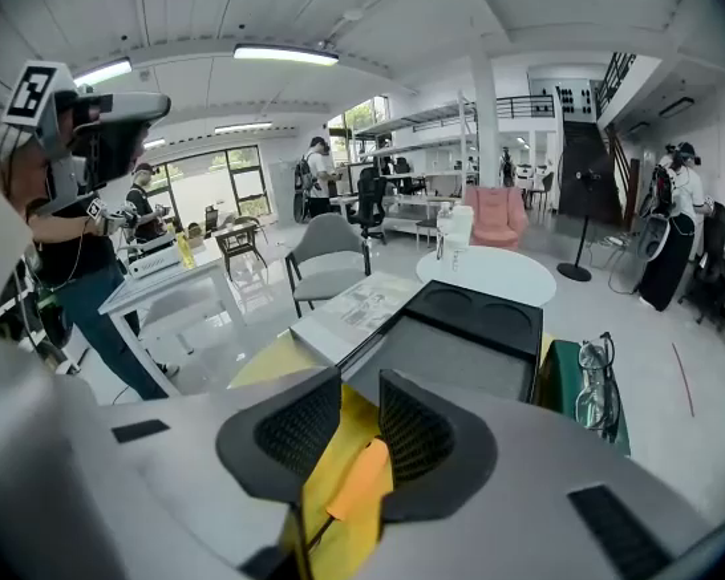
distance from camera to pixel <381, 293>? (Unit: metres) Round it.
=> 0.4 meters
distance from camera to pixel <506, 166>? (Unit: metres) Round it.
=> 5.0 meters
distance from camera to pixel <235, 100>? (Unit: metres) Round it.
=> 2.4 meters
distance from camera to pixel <395, 150>? (Unit: metres) Round it.
=> 2.7 meters
distance from camera to pixel <355, 290>? (Unit: metres) Round it.
=> 0.5 meters
